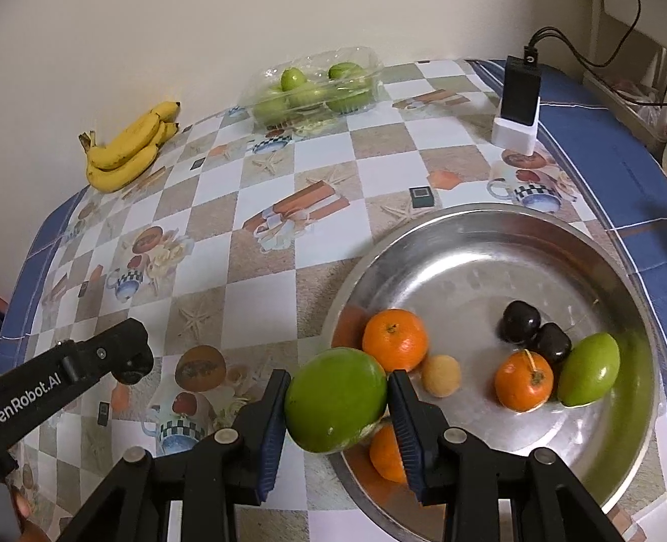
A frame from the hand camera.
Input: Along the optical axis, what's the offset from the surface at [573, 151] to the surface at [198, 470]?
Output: -0.204 metres
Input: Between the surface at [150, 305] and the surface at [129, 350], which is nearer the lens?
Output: the surface at [129, 350]
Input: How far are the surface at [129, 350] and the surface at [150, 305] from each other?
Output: 0.173 metres
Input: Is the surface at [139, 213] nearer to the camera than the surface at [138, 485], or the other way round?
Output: the surface at [138, 485]
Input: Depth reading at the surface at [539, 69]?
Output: 0.204 metres
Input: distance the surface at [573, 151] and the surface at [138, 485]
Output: 0.439 metres
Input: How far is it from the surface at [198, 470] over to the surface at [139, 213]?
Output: 0.426 metres
